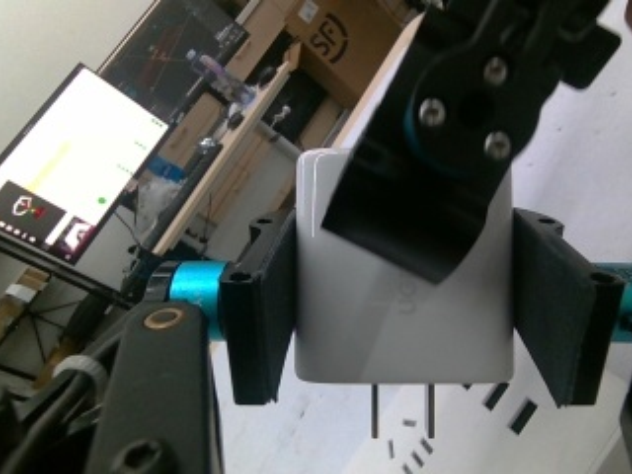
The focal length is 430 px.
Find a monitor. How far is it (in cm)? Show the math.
Position in the image: (48, 192)
Edges: (13, 237), (119, 92)
Apparent size = √((119 − 13)² + (237 − 92)²) = 180 px
True size ≈ 60.3 cm
Depth = focal length × true size / apparent size = 430 × 60.3 / 180 = 144.1 cm
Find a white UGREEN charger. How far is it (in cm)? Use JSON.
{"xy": [394, 328], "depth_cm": 9.0}
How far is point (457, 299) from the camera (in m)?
0.089
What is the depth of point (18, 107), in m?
2.126
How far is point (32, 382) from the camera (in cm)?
259.8
